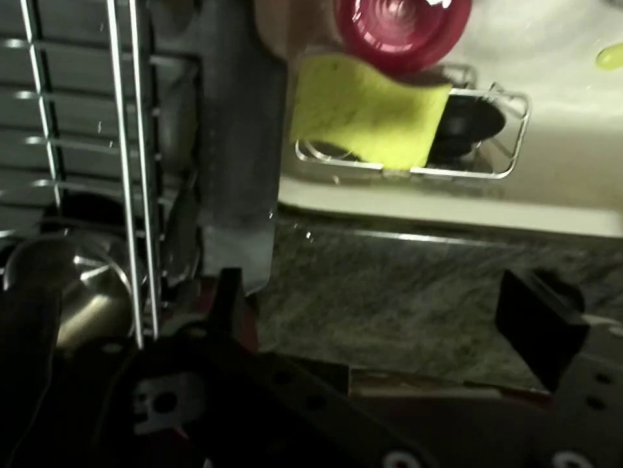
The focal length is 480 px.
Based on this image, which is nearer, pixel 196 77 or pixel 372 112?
pixel 196 77

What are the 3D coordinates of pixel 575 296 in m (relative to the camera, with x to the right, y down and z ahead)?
(0.195, 0.046, 0.368)

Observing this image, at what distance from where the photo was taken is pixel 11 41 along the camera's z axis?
28.4 centimetres

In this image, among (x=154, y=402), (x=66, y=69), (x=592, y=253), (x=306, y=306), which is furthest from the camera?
(x=306, y=306)

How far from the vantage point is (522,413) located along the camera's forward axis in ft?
0.309

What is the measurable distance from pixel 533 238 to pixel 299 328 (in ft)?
0.653

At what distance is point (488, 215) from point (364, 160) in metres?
0.107

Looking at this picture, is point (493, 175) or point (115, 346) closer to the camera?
point (115, 346)

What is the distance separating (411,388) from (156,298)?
231 millimetres

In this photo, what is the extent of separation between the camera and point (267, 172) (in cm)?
32.9

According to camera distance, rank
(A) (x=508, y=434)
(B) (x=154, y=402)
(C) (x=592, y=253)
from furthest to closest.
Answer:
(C) (x=592, y=253) > (B) (x=154, y=402) > (A) (x=508, y=434)

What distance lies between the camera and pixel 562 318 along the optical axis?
0.426ft

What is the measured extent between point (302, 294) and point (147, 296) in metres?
0.129

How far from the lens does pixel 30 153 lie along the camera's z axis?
0.323 metres

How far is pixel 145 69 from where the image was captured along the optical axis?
287mm

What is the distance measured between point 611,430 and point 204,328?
0.083 meters

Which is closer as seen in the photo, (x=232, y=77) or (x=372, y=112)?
(x=232, y=77)

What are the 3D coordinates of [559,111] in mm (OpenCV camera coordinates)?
(257, -127, 516)

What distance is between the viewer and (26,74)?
11.60 inches

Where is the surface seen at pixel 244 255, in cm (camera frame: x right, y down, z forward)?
(-5.1, 1.7, 36.0)

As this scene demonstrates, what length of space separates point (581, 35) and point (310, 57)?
302 mm

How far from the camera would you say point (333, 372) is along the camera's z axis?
16.75 inches

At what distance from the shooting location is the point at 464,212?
0.383 metres
